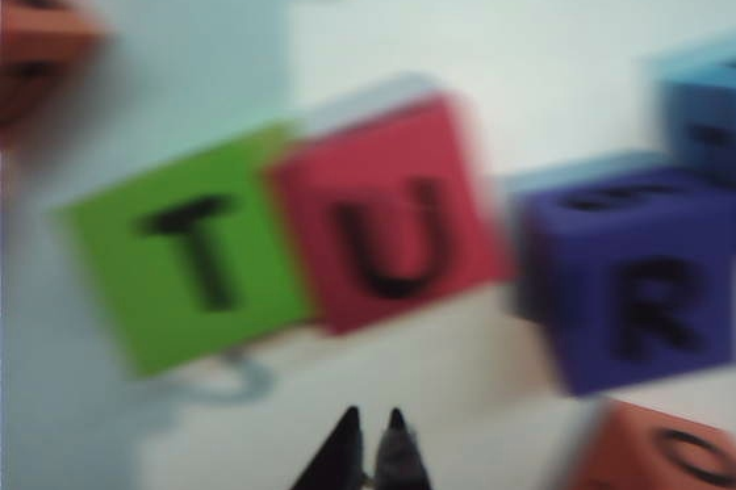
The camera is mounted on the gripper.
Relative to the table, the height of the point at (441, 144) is 4.9 cm.
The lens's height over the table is 19.4 cm.
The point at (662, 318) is 5.1 cm above the table.
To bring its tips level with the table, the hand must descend 11.1 cm.
